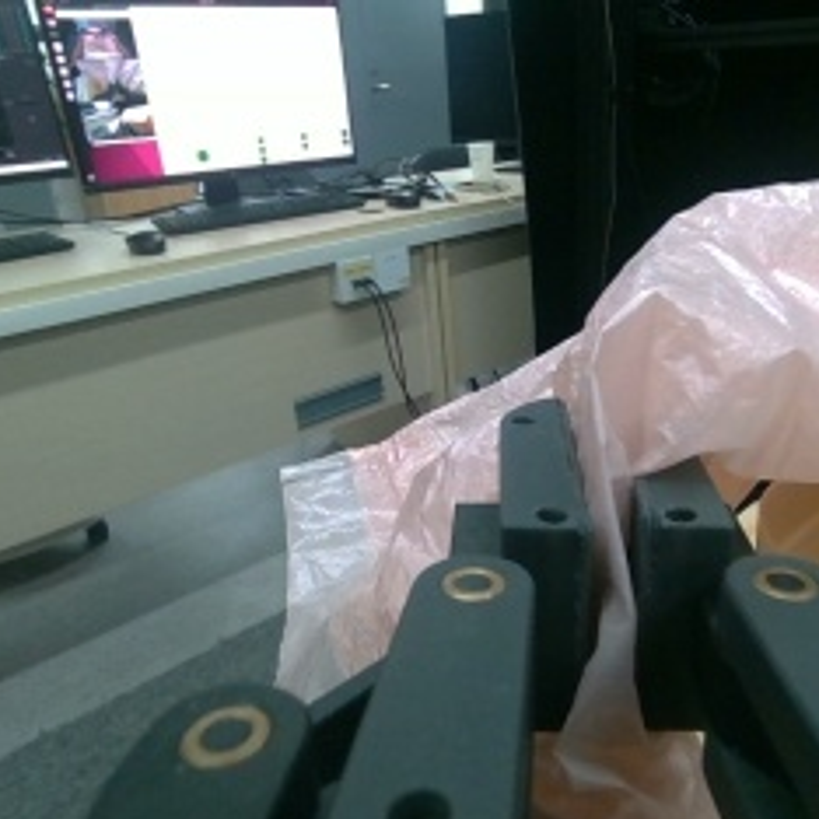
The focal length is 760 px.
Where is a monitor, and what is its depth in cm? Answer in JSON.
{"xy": [201, 82], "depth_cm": 156.5}
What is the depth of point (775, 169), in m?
1.363
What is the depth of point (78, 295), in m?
1.189
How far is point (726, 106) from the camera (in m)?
1.392
